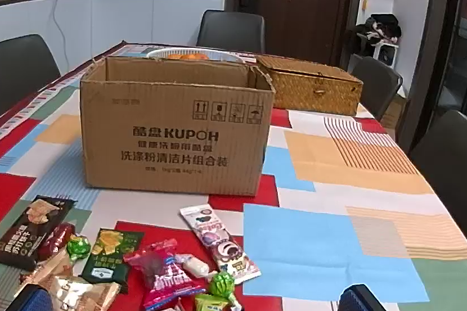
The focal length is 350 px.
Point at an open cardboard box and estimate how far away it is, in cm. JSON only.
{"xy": [177, 125], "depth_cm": 41.3}
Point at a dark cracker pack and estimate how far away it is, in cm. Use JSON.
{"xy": [32, 232], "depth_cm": 35.8}
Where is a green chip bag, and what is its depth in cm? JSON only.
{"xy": [112, 255], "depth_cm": 35.0}
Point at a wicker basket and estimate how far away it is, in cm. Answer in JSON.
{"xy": [309, 86], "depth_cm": 77.4}
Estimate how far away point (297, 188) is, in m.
0.504
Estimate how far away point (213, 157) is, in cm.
43.7
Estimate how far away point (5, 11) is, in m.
1.216
